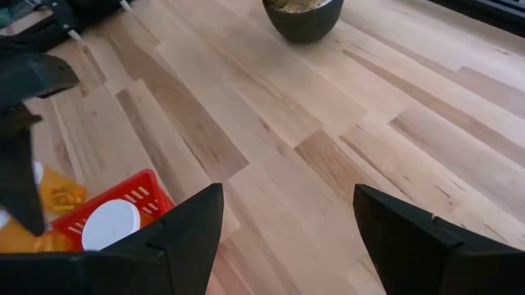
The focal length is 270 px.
- sideways and vertical correction to aim the gripper at the basket at pixel (154, 196) in cm?
= 11.4 left, then 7.1 down
- By how much should the gripper move forward to bring its tips level with the basket at pixel (154, 196) in cm?
= 11.5
